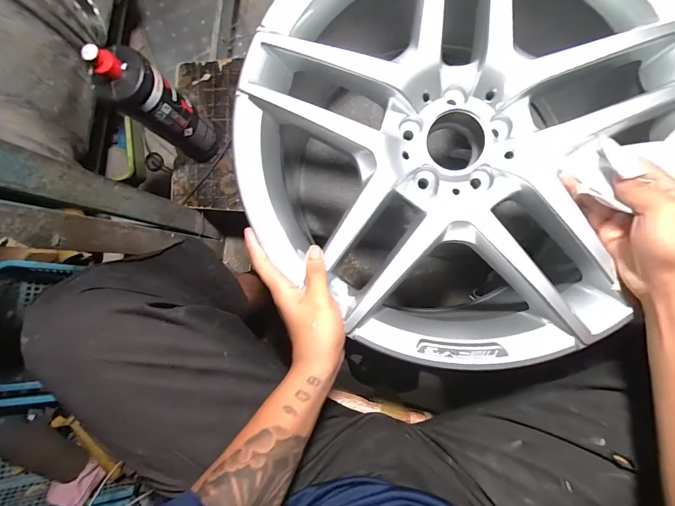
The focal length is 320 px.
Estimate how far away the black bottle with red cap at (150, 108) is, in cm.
52.4
